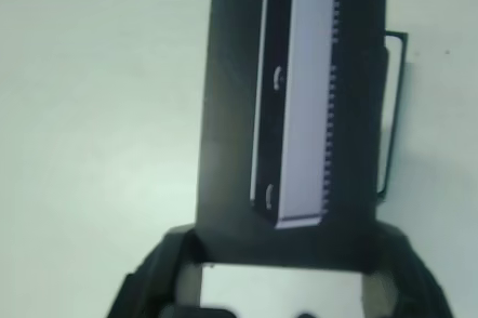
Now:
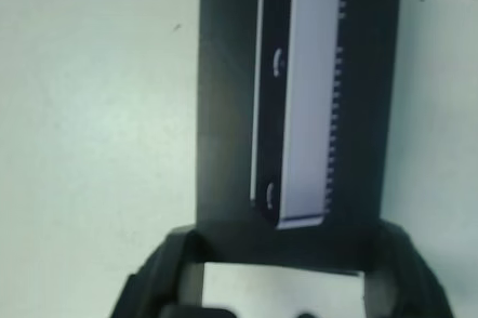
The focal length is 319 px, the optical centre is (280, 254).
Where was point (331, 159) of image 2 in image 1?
moved
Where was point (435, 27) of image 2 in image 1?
[416, 73]
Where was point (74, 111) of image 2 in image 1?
[193, 110]
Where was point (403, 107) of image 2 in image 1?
[400, 115]
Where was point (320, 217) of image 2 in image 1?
moved
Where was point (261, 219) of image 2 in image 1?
moved
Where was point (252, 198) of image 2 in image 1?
moved
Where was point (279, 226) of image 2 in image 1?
moved
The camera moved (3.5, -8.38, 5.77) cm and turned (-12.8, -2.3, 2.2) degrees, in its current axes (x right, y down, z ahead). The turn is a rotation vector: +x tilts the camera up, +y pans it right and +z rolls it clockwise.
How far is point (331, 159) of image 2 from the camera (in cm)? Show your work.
In image 1: it moved, so can't triangulate
Depth ≈ 9.7 cm
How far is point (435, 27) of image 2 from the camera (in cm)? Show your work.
In image 1: (416, 73)
Lens distortion: small
With the camera's turn undone = (416, 73) rotated by (12.8, 2.3, -2.2) degrees = (448, -49)
Disparity in y = -49 - 27 = -76 px
Pixels from centre = -49 - 254 = -303 px
Depth = (focal length * move down - pixels from centre * move ahead) / disparity = (319 * (-8.38) - (-303) * 5.77) / (-76) = (-2673.22 - (-1748.31)) / (-76) = -924.91 / (-76) = 12.2 cm
